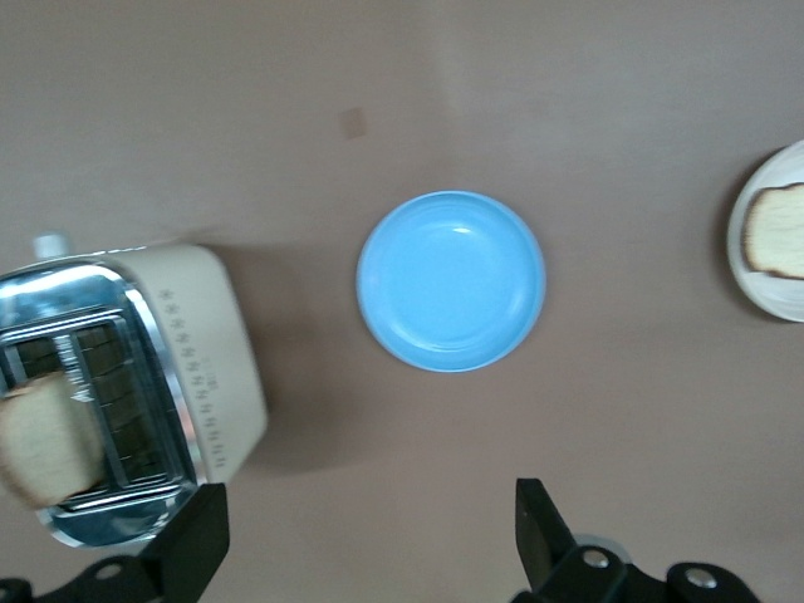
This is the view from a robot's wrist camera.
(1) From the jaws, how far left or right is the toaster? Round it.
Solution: Something like 20 centimeters left.
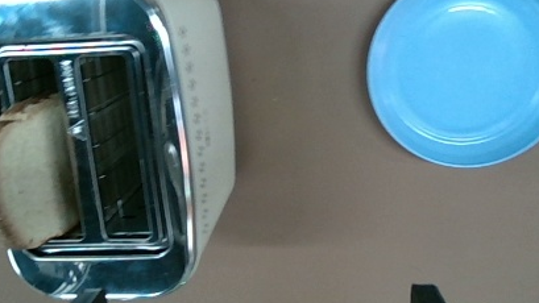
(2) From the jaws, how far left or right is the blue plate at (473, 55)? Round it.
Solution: Something like 19 centimeters right.
